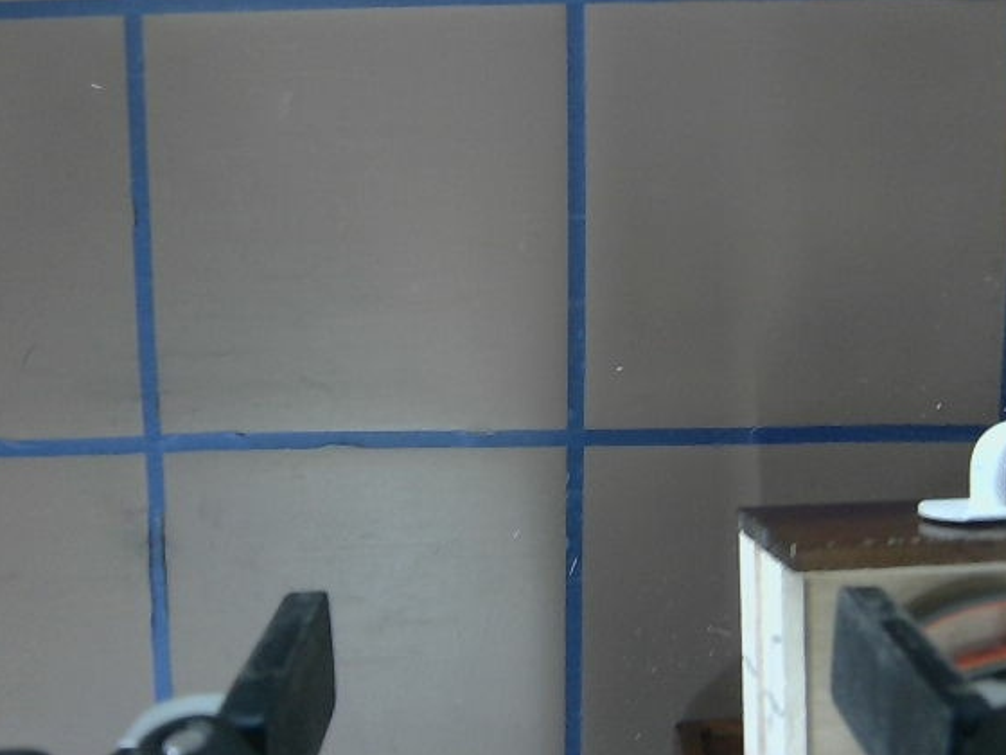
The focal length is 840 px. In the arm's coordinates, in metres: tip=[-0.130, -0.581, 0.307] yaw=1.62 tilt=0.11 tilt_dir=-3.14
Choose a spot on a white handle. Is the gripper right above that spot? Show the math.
White handle: pixel (988, 504)
Going straight down, the gripper lands at: (553, 413)
Gap right in the image ≈ 0.157 m
Gap up in the image ≈ -0.019 m
Image right, in the arm's axes = (cos(yaw), sin(yaw)) = (cos(1.62), sin(1.62)) = (-0.049, 0.999)
Image up, in the arm's axes = (-sin(yaw), cos(yaw)) = (-0.999, -0.049)
Move = gap right × image right + gap up × image up = 0.157 × (-0.049, 0.999) + (-0.019) × (-0.999, -0.049) = (0.011, 0.158) m
Target = tip + move = (-0.130, -0.581) + (0.011, 0.158) = (-0.119, -0.423) m
Distance to move = √(0.011² + 0.158²) = 0.158 m
Lined up (within 0.02 m)? 0.158 ≥ 0.02, so no
